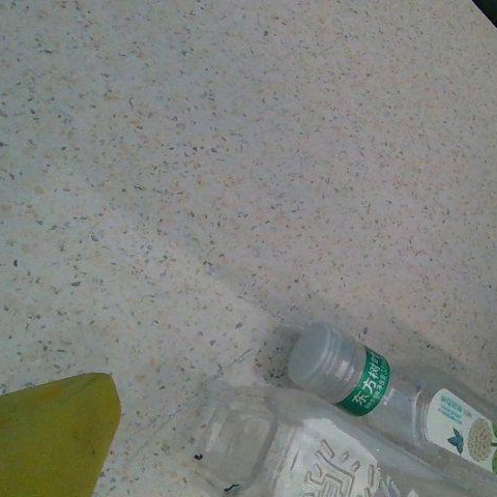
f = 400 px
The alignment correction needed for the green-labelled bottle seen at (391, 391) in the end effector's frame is 2 inches right and 4 inches down.
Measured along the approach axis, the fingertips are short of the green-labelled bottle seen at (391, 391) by 4 inches.
